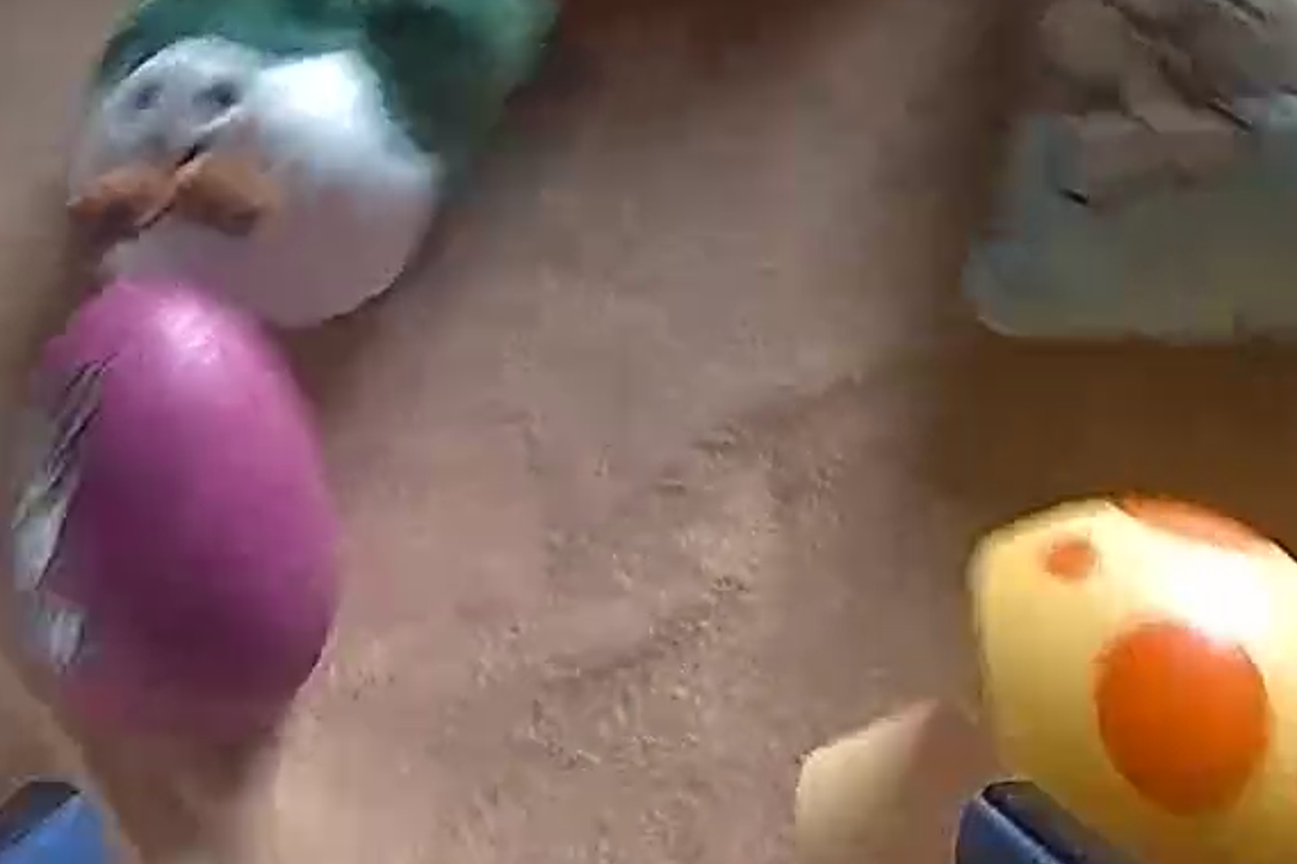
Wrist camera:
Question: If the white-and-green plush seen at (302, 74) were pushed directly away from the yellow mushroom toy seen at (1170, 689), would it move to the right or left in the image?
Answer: left

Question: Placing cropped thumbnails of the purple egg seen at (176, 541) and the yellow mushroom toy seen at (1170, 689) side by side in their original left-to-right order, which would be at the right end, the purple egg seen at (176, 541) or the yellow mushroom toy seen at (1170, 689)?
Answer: the yellow mushroom toy

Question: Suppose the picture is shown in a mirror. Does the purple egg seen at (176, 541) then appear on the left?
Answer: no

